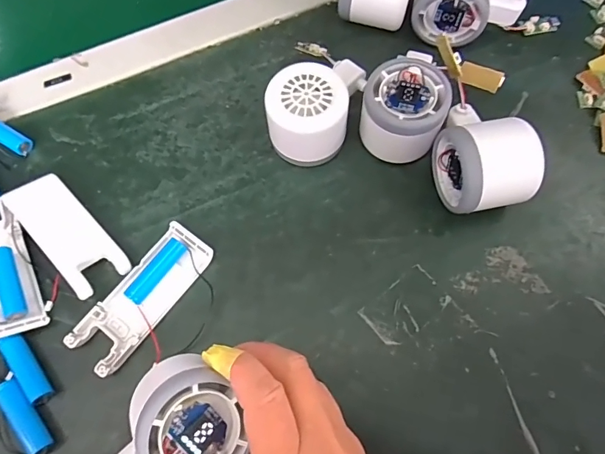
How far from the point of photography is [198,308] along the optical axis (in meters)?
0.301

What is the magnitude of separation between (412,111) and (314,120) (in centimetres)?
6.8

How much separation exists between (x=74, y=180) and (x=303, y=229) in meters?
0.184

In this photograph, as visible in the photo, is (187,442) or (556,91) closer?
(187,442)

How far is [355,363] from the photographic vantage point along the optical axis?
28.9 centimetres

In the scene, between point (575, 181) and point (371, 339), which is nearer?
point (371, 339)

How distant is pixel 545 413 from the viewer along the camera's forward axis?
271 millimetres

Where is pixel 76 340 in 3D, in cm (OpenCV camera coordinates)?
(-14.9, 7.5, 29.0)

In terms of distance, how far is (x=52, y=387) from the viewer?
0.285 metres

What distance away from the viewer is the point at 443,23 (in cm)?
35.8

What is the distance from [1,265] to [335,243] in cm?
23.1

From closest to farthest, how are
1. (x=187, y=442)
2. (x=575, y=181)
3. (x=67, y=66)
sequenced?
(x=187, y=442) → (x=575, y=181) → (x=67, y=66)

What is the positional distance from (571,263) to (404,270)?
0.382 ft

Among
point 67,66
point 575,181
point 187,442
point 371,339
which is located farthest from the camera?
point 67,66

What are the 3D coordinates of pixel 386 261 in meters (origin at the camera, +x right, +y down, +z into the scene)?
(0.059, 0.024, 0.312)

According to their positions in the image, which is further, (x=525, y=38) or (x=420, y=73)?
(x=525, y=38)

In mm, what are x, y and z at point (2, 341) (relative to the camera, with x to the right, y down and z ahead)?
(-196, 75, 287)

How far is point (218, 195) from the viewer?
33.6 centimetres

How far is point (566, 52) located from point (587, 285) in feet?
0.662

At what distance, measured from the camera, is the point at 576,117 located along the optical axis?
1.145ft

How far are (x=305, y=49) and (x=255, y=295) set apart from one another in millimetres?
206

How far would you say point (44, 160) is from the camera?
0.351 meters

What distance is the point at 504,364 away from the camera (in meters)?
0.283
